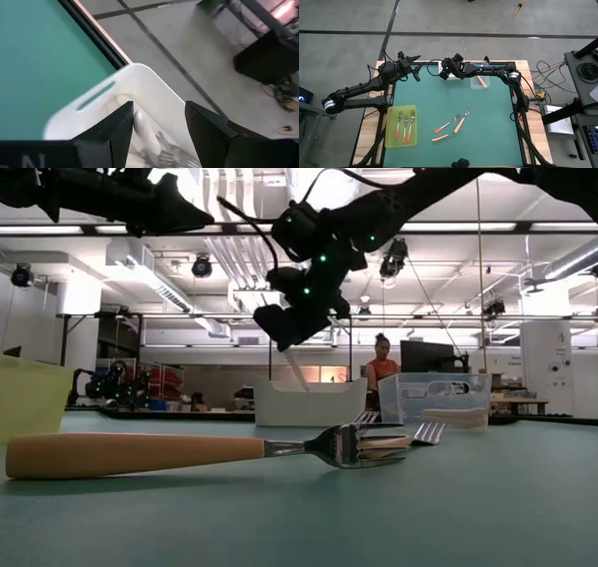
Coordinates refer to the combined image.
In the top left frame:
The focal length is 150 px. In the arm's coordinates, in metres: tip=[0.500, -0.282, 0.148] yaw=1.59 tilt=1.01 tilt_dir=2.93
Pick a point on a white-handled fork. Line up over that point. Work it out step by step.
White-handled fork: pixel (143, 133)
Where the gripper would land: (122, 147)
Gap right in the image ≈ -0.013 m, ignoring height (the point only appears right of the landing spot because of the viewpoint)
Gap up in the image ≈ -0.017 m, ignoring height (the point only appears above the landing spot because of the viewpoint)
Image right, in the arm's axes = (cos(yaw), sin(yaw)) = (cos(1.59), sin(1.59)) = (-0.019, 1.000)
Image up, in the arm's axes = (-sin(yaw), cos(yaw)) = (-1.000, -0.019)
Move = gap right × image right + gap up × image up = -0.013 × (-0.019, 1.000) + (-0.017) × (-1.000, -0.019) = (0.017, -0.013) m
Goal = tip + move = (0.500, -0.282) + (0.017, -0.013) = (0.517, -0.295) m
Distance to move = √(0.017² + (-0.013)²) = 0.021 m
Lined up before the move (within 0.02 m)? 0.021 ≥ 0.02, so no
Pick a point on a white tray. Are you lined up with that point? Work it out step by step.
White tray: pixel (139, 89)
Where the gripper would land: (122, 147)
Gap right in the image ≈ 0.008 m
Gap up in the image ≈ 0.075 m
Image right, in the arm's axes = (cos(yaw), sin(yaw)) = (cos(1.59), sin(1.59)) = (-0.019, 1.000)
Image up, in the arm's axes = (-sin(yaw), cos(yaw)) = (-1.000, -0.019)
Move = gap right × image right + gap up × image up = 0.008 × (-0.019, 1.000) + 0.075 × (-1.000, -0.019) = (-0.075, 0.007) m
Goal = tip + move = (0.500, -0.282) + (-0.075, 0.007) = (0.425, -0.275) m
Distance to move = √((-0.075)² + 0.007²) = 0.075 m
Lined up (within 0.02 m)? 0.075 ≥ 0.02, so no
